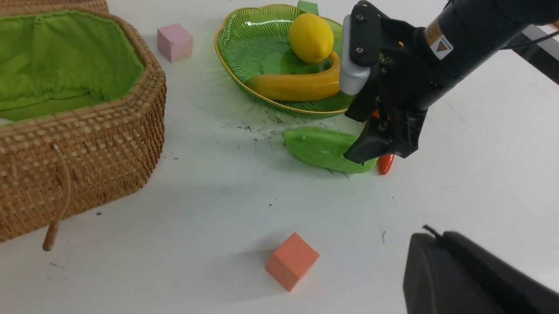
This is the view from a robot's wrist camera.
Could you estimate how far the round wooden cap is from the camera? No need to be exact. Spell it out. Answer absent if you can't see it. absent
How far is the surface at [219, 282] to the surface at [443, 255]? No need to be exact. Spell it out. thirty-two centimetres
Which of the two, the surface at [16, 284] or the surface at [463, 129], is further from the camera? the surface at [463, 129]
